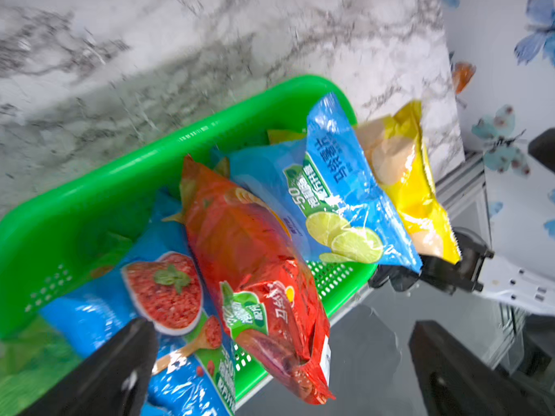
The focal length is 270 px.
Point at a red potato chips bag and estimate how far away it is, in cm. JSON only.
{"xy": [258, 280], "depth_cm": 17.9}
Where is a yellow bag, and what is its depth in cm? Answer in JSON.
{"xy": [391, 135], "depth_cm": 24.6}
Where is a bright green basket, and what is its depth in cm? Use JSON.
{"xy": [51, 241], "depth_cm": 26.7}
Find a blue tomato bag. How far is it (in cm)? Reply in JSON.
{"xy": [155, 288], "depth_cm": 17.6}
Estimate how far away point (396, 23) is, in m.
0.495
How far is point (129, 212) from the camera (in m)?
0.316
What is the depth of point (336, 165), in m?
0.205
